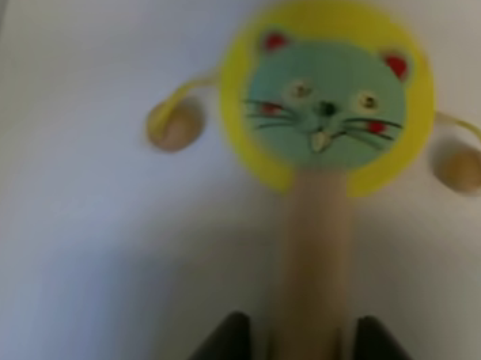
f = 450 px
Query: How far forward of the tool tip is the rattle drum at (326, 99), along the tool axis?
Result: 3.1 cm
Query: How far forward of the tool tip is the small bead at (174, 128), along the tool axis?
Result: 2.6 cm
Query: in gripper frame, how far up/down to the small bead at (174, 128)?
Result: 3.6 cm up
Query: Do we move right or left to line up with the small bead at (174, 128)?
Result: left
